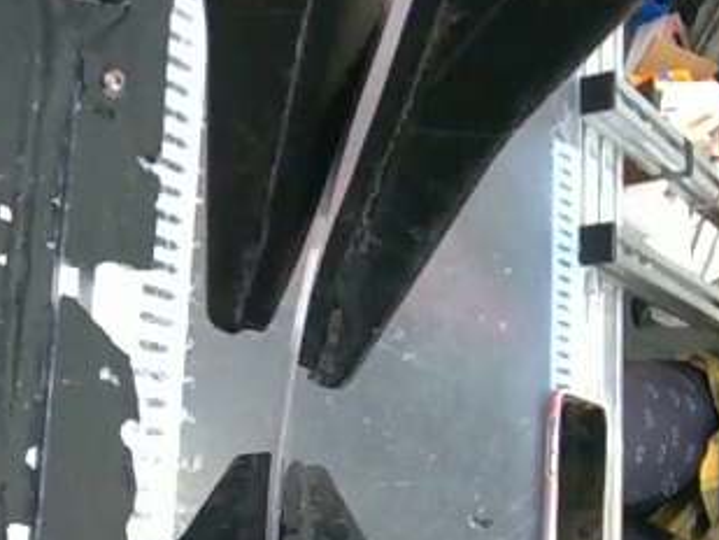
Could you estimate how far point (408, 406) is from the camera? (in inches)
21.4 in or so.
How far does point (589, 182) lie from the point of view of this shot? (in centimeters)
Looks like 76.0 cm.
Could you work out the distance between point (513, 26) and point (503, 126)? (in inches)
My estimate is 0.3 in.
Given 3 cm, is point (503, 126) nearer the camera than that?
No.
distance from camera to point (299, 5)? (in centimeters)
About 7.2 cm.
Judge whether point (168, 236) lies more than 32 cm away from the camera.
Yes.
